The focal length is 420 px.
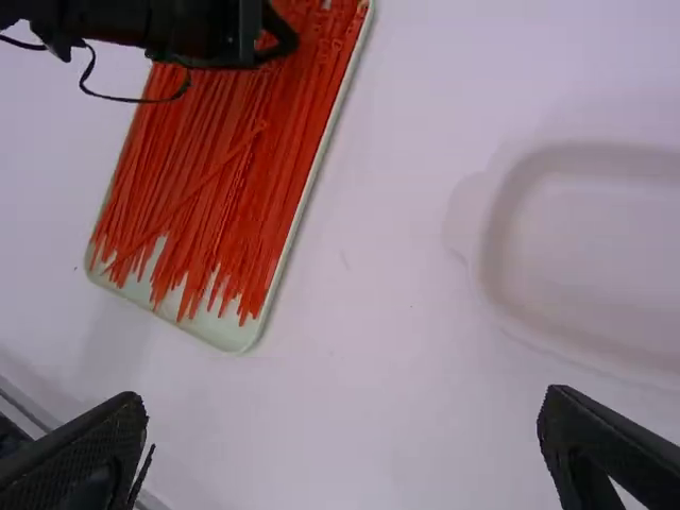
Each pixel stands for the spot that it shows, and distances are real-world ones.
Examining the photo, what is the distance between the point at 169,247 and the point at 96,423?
396mm

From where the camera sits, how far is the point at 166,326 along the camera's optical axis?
43.7cm

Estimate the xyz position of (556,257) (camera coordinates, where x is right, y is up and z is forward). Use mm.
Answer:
(156, 2, 300)

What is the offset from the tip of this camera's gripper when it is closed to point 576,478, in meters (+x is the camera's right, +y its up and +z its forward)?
(0.046, -0.009, -0.013)

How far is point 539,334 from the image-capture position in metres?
0.27

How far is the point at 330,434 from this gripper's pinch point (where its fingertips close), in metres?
0.28

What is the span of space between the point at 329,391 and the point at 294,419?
0.138 ft

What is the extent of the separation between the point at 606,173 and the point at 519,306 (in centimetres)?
11.1

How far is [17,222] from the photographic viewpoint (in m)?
0.57

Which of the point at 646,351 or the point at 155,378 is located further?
the point at 155,378

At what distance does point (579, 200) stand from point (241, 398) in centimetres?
32.9

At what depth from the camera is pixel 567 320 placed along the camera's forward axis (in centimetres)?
29.1

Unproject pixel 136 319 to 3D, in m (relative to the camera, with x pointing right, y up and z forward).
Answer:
(-0.225, -0.065, 0.455)

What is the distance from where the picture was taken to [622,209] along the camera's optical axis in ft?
0.94

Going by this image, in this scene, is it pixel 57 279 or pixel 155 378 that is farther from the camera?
pixel 57 279

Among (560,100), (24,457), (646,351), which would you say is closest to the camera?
(24,457)

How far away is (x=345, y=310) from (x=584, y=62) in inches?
10.65

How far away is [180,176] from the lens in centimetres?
45.4

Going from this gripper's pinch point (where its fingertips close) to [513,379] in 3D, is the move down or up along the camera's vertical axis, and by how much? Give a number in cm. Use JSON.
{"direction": "down", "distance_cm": 5.2}

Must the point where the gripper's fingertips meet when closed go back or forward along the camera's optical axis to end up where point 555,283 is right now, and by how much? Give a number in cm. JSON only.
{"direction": "forward", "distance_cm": 20.3}

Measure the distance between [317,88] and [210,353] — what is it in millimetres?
276

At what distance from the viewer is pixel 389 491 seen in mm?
324

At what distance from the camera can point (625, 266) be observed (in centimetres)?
28.3

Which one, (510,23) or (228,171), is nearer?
(510,23)

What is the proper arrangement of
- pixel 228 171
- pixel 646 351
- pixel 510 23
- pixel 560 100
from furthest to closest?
pixel 228 171 → pixel 510 23 → pixel 560 100 → pixel 646 351

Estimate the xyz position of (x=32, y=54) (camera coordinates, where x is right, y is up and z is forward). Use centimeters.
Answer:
(-46.0, 30.6, 61.5)

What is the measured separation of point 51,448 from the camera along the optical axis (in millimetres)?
67
